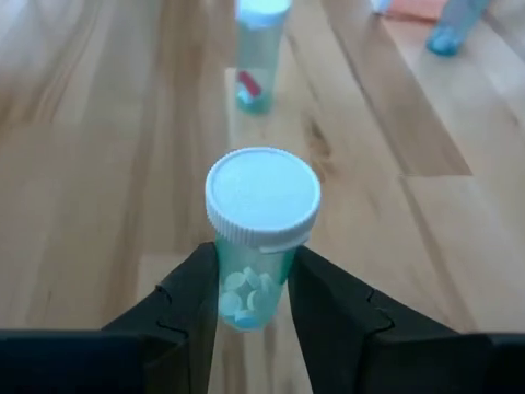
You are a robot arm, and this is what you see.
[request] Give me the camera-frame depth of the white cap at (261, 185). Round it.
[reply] 8 centimetres.
